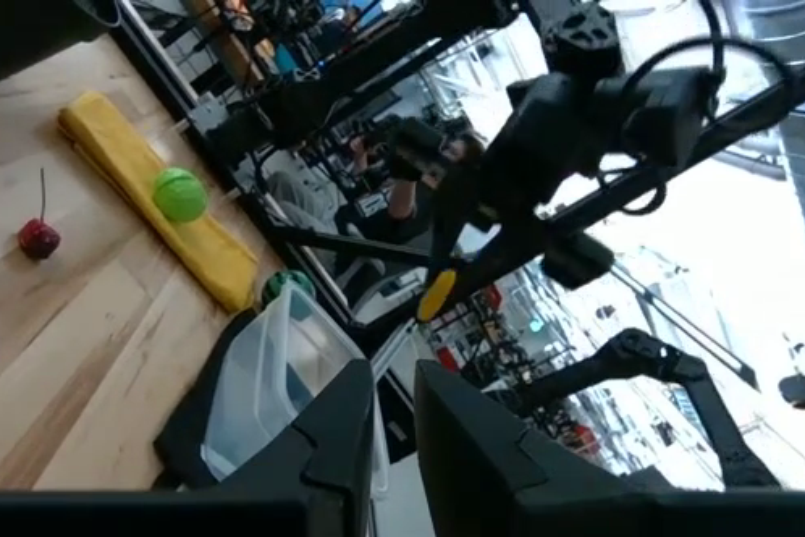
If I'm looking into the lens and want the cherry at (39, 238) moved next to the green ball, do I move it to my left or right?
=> left
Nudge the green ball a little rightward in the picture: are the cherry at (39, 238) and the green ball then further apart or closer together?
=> further apart
